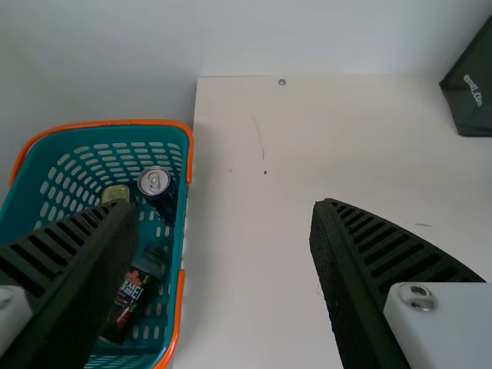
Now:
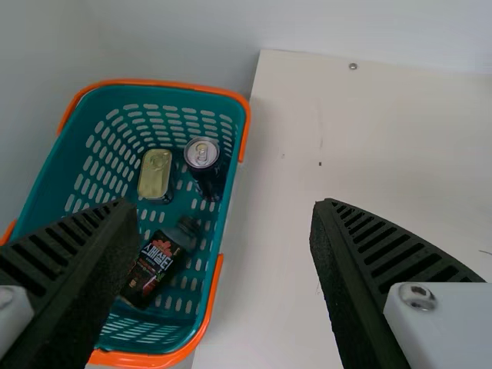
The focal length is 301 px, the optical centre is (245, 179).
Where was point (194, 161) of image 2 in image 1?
[147, 189]
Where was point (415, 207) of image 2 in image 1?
[354, 196]
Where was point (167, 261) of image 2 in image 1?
[138, 290]
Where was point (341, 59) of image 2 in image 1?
[271, 77]
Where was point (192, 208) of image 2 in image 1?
[157, 236]
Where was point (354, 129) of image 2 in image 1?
[291, 137]
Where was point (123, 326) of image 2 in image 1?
[101, 363]
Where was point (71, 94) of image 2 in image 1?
[20, 147]
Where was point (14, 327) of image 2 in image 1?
on the gripper
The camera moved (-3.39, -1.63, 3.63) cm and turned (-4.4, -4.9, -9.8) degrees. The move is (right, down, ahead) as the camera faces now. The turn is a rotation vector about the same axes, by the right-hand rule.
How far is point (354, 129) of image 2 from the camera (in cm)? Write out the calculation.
Same point in image 1: (291, 137)
Lens distortion: small
With the camera's turn undone = (291, 137) rotated by (4.4, 4.9, 9.8) degrees = (327, 123)
Shift in x = 327 − 354 = -27 px
Pixels from centre = 327 − 245 = 82 px
Depth = (focal length × move right − pixels from centre × move ahead) ÷ shift = (301 × (-3.39) − 82 × 3.63) ÷ (-27) = (-1020.39 − 297.66) ÷ (-27) = -1318.05 ÷ (-27) = 48.8 cm
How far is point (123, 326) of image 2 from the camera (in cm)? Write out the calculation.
Same point in image 1: (101, 363)
Lens distortion: small
With the camera's turn undone = (101, 363) rotated by (4.4, 4.9, 9.8) degrees = (111, 304)
Shift in y = 304 − 326 = -22 px
Pixels from centre = 304 − 179 = 125 px
Depth = (focal length × move down − pixels from centre × move ahead) ÷ shift = (301 × (-1.63) − 125 × 3.63) ÷ (-22) = (-490.63 − 453.75) ÷ (-22) = -944.38 ÷ (-22) = 42.9 cm
